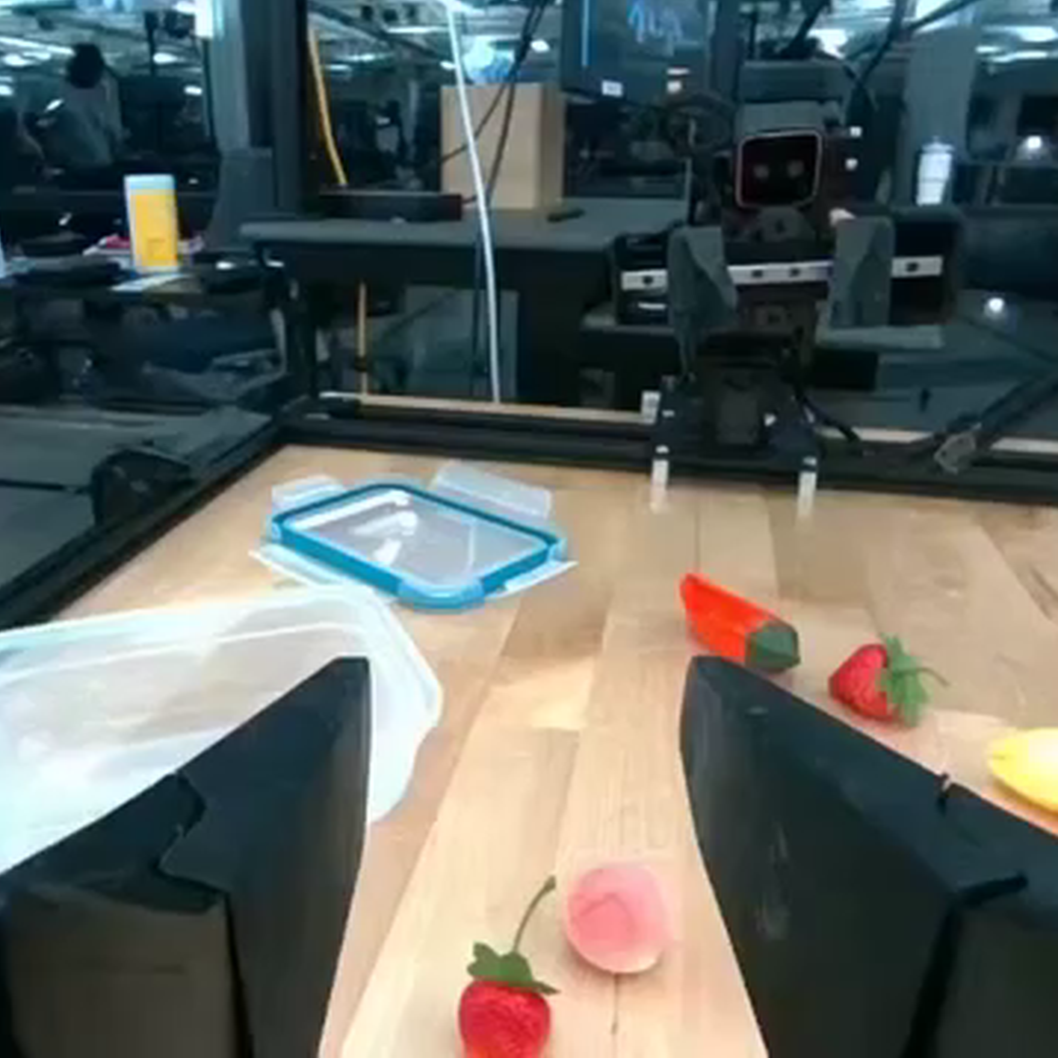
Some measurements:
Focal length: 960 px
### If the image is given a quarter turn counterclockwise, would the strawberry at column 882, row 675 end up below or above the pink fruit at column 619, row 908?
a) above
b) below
a)

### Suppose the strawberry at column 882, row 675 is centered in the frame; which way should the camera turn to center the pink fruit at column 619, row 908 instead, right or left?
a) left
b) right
a)

